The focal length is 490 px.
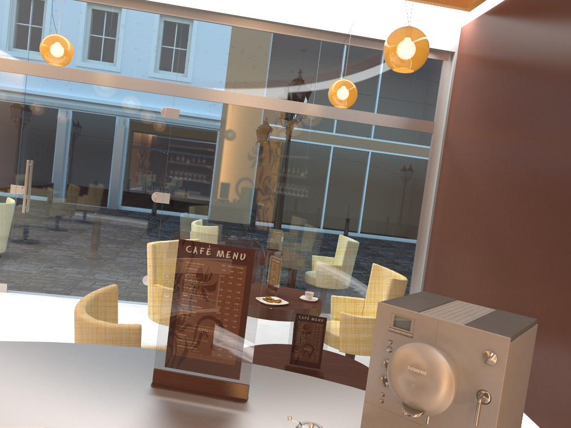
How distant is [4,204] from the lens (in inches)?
222

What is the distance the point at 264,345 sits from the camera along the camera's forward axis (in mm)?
2984

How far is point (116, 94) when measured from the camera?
18.7ft

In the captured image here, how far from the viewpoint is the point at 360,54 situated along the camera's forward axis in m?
5.99

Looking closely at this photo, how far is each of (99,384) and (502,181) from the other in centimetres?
434

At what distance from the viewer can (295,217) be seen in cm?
605

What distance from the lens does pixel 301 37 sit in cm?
589

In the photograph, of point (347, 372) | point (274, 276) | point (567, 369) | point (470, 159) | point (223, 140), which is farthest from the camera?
point (223, 140)

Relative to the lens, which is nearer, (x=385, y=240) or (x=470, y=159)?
(x=470, y=159)

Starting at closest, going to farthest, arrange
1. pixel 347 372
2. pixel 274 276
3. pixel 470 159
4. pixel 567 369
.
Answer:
1. pixel 347 372
2. pixel 567 369
3. pixel 274 276
4. pixel 470 159

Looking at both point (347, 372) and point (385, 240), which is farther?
point (385, 240)

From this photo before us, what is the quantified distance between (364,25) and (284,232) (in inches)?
104

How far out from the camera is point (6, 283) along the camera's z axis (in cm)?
571

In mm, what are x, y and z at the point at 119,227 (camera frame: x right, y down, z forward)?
(-1956, 154, 5811)

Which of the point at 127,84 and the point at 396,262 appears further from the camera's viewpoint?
the point at 396,262

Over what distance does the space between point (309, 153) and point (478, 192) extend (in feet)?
6.54

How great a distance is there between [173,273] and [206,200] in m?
4.68

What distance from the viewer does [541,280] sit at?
389 centimetres

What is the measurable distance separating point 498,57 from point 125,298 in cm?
492

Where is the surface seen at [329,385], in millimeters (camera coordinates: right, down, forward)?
(129, 500, 1436)

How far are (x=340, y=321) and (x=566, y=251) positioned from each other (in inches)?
69.3

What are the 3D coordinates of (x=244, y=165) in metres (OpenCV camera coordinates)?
(-0.49, -0.58, 5.93)

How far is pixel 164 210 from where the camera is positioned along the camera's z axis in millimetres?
5859
